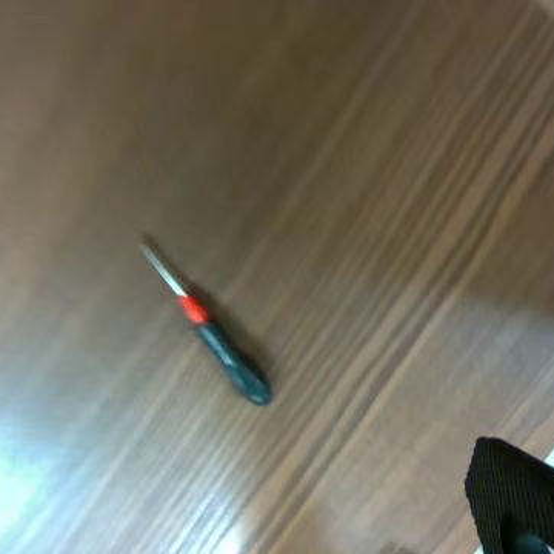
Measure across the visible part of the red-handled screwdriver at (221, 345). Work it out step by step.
Physical size ≈ 14.5 cm
Edge pixels: (143, 241), (265, 404)
Size in the image = √((265 - 143)² + (404 - 241)²) = 204 px
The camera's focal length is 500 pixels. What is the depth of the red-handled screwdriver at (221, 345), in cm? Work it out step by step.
Depth = focal length · physical size / size in the image = 500 · 14.5 / 204 = 35.5 cm
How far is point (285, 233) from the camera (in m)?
0.36
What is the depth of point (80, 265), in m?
0.35
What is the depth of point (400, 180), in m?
0.35
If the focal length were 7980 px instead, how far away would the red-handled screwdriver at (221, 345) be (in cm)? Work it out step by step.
Depth = focal length · physical size / size in the image = 7980 · 14.5 / 204 = 567.2 cm
